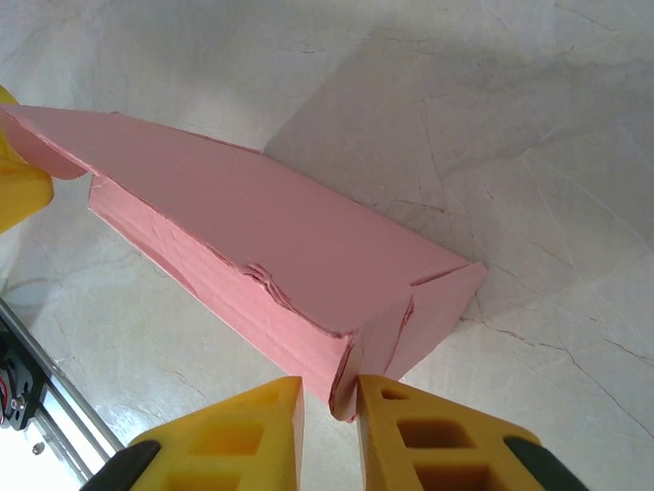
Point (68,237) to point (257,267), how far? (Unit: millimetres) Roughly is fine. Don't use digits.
Three hundred fifty-nine millimetres.
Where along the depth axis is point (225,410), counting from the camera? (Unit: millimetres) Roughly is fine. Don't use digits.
Seventy-four millimetres.
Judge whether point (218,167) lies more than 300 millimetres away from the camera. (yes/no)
No.
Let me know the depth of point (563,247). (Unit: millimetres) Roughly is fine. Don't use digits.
One hundred seventy-five millimetres.
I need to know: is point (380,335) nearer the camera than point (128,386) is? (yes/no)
Yes.
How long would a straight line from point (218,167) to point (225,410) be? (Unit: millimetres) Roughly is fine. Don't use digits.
One hundred two millimetres.
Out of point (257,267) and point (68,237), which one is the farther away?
Point (68,237).
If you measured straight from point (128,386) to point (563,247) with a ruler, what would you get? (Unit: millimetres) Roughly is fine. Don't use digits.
Three hundred twenty-four millimetres.
